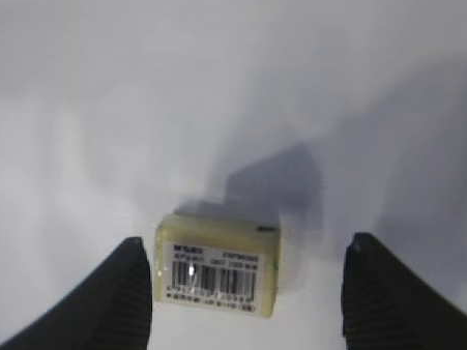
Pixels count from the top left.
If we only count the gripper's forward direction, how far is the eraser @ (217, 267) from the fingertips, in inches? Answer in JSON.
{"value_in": 0.3}
